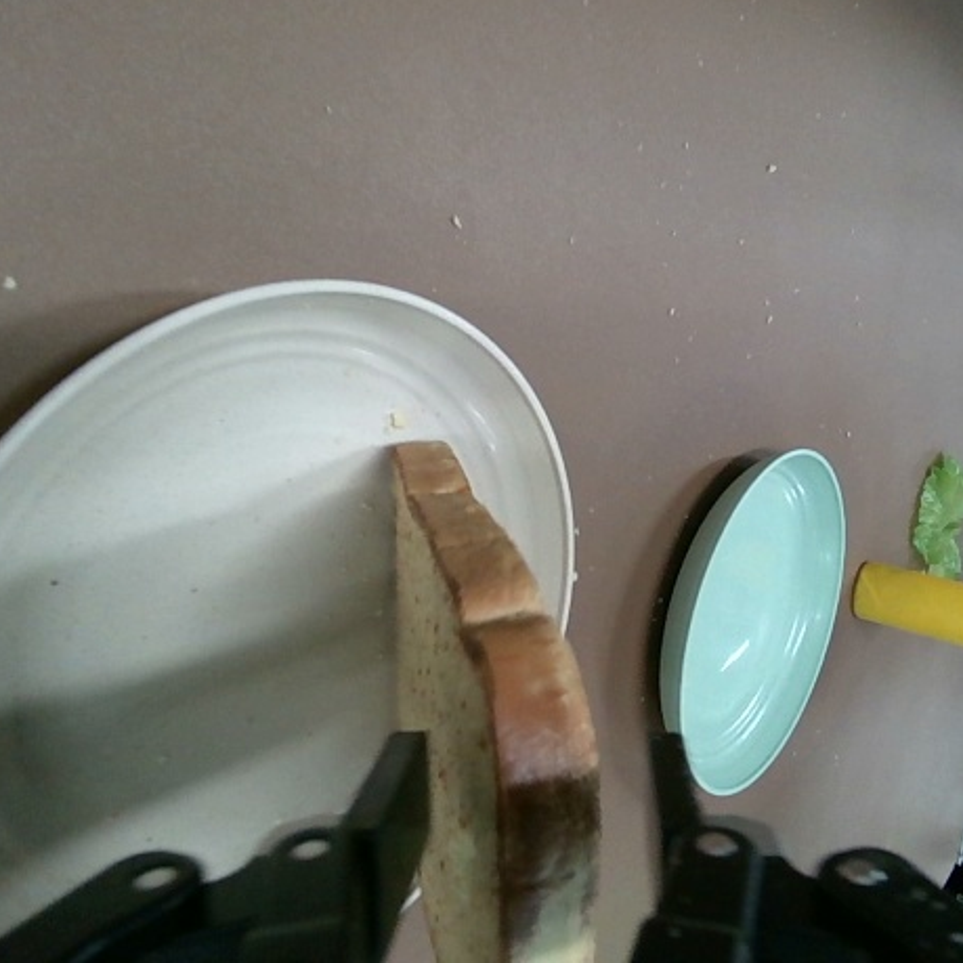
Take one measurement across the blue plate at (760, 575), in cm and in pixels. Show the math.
Physical span ≈ 19.7 cm
Opposite edges: (707, 790), (791, 452)
Span in the image = sqrt((791 - 707)^2 + (790 - 452)^2) = 348 px
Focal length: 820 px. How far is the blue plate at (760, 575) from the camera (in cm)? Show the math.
Distance from the camera = focal length * physical span / span in the image = 820 * 19.7 / 348 = 46.4 cm
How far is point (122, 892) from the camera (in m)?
0.10
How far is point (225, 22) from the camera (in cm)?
19.9
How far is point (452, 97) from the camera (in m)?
0.26
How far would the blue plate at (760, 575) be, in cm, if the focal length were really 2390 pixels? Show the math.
Distance from the camera = focal length * physical span / span in the image = 2390 * 19.7 / 348 = 135.3 cm
